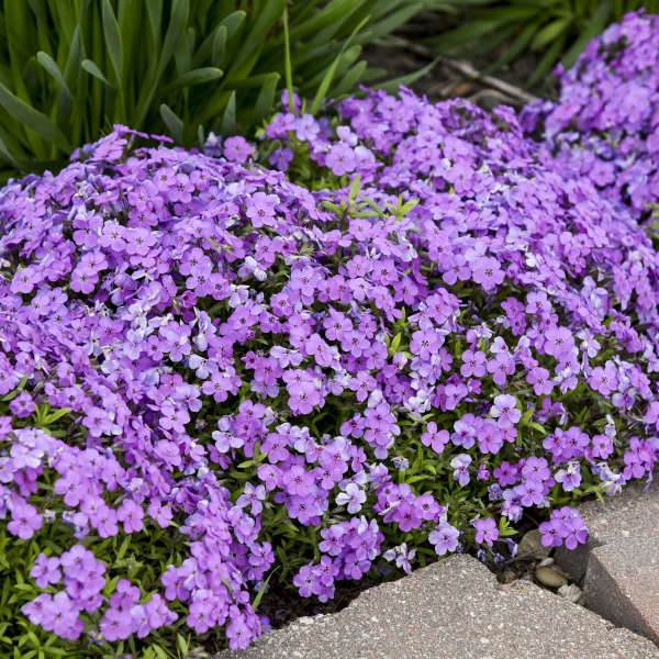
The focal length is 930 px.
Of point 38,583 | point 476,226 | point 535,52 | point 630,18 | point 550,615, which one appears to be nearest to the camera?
point 38,583

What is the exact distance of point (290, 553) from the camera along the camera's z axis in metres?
2.36

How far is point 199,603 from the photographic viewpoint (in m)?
1.91

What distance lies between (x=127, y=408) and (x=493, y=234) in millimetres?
1225

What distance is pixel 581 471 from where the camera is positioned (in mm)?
2578

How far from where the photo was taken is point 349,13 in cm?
325

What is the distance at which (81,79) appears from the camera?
296 cm

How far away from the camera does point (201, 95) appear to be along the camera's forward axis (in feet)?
10.6

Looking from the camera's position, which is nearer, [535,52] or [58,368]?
[58,368]

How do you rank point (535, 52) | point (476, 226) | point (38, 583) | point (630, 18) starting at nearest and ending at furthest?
1. point (38, 583)
2. point (476, 226)
3. point (630, 18)
4. point (535, 52)

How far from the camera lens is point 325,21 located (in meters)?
3.32

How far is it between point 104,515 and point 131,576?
5.8 inches

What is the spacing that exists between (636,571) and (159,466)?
119cm

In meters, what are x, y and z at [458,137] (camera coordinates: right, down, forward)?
(0.45, -0.67, 3.28)

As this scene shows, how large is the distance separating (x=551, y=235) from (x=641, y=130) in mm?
1139

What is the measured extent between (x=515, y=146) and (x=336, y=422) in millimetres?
1429

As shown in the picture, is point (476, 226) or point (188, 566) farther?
point (476, 226)

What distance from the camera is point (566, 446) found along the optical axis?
2.46 m

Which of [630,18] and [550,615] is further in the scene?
[630,18]

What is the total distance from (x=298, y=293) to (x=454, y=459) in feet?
1.87

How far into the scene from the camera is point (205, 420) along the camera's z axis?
7.67 feet

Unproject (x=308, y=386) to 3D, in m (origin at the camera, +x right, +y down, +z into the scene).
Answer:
(-0.05, 0.13, 2.21)

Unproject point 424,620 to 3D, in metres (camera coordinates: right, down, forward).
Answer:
(0.22, 0.67, 2.16)
